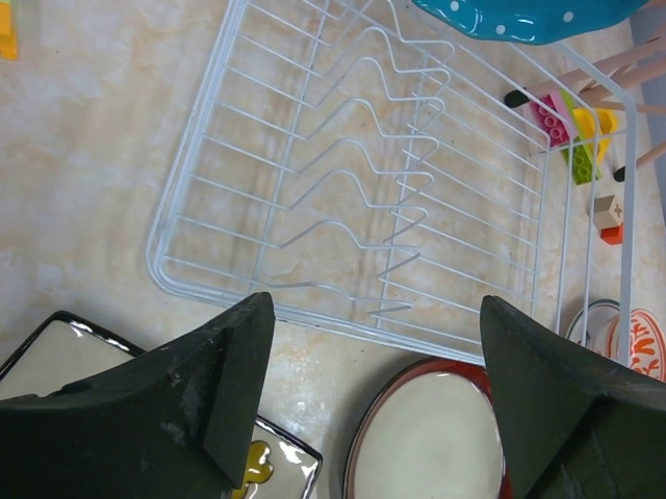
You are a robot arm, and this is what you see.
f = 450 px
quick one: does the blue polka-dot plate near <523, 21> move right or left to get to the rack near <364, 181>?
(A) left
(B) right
(A)

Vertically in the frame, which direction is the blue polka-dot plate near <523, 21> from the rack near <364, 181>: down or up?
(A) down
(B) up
(B)

